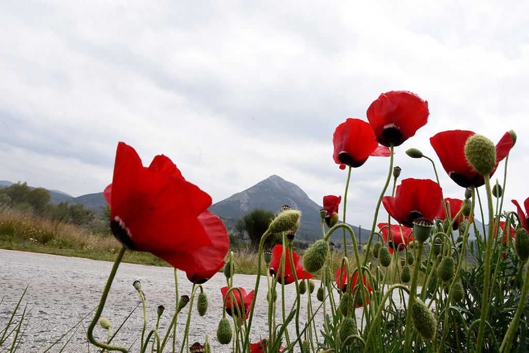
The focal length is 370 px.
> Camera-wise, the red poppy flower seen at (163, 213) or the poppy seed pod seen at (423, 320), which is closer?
The red poppy flower.
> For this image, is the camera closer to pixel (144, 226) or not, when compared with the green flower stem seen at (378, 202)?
Yes.
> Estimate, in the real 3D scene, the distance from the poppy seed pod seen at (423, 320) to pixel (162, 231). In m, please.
0.137 m.
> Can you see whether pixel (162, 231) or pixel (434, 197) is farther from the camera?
Pixel (434, 197).
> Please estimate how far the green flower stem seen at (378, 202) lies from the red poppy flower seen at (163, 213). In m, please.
0.155 m.
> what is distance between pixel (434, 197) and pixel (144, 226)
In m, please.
0.212 m.
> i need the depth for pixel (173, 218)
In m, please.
0.158 m.
